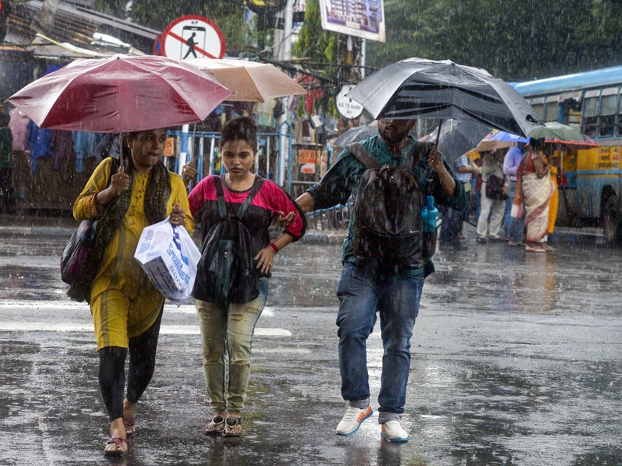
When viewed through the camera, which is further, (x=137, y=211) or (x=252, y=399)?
(x=252, y=399)

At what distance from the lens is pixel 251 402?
18.9 feet

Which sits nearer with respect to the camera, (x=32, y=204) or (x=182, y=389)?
(x=182, y=389)

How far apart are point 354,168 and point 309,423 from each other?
139 cm

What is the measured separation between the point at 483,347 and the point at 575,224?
1557cm

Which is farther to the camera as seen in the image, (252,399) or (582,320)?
(582,320)

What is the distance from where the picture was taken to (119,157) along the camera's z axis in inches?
190

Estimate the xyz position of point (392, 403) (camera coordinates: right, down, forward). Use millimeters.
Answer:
(416, 878, 5101)

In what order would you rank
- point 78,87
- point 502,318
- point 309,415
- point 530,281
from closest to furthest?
1. point 78,87
2. point 309,415
3. point 502,318
4. point 530,281

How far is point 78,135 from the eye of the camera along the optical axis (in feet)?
65.0

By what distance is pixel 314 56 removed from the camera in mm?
27892

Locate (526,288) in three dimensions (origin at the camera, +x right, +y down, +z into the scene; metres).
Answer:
(2.55, 0.66, 11.75)

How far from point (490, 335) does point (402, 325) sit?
3.44 meters

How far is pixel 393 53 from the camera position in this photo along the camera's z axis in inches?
1772

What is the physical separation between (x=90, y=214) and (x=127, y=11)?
99.1 feet

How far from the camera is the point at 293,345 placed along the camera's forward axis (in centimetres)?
761

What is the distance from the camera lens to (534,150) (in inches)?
706

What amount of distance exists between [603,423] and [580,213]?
55.7ft

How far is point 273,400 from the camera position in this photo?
581 cm

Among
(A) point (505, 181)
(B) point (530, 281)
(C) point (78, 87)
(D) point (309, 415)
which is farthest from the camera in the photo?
(A) point (505, 181)

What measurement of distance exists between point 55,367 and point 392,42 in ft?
132

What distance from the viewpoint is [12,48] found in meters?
18.0

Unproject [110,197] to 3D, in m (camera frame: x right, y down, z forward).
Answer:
(-0.93, -0.16, 4.61)
